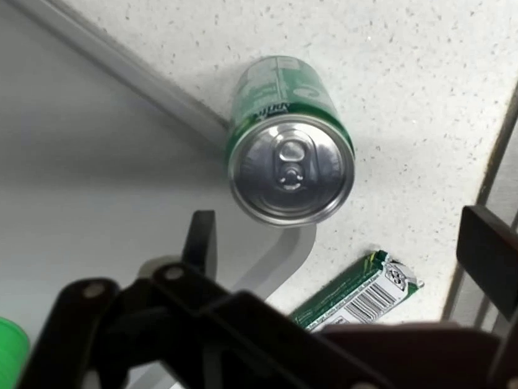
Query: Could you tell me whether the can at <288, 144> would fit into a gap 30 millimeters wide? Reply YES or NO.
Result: NO
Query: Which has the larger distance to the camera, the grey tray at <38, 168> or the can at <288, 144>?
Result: the grey tray
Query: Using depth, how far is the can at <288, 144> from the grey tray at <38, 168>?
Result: approx. 196 millimeters
